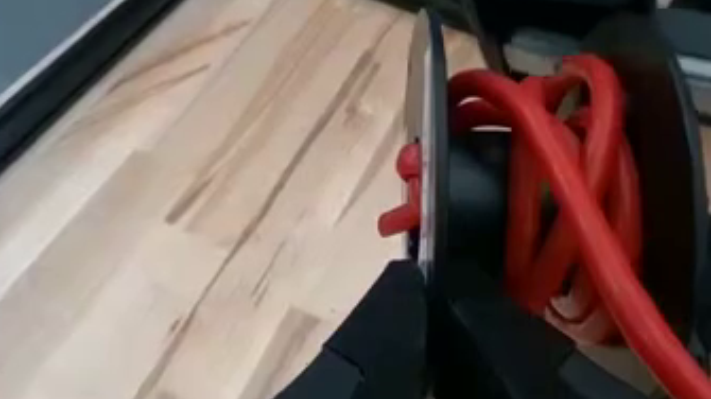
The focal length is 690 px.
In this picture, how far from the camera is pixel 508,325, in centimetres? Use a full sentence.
Pixel 508,325 sits 8.0 centimetres from the camera.

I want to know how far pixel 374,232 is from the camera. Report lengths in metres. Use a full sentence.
Pixel 374,232 lies at roughly 0.405 metres from the camera.

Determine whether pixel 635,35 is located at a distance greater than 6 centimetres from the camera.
Yes

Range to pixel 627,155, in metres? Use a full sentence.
Measured from the camera, pixel 627,155 is 0.116 metres away.

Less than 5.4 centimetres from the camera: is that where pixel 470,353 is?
No

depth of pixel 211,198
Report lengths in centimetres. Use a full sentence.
Relative to the camera, pixel 211,198 sits at a depth of 40.3 centimetres.

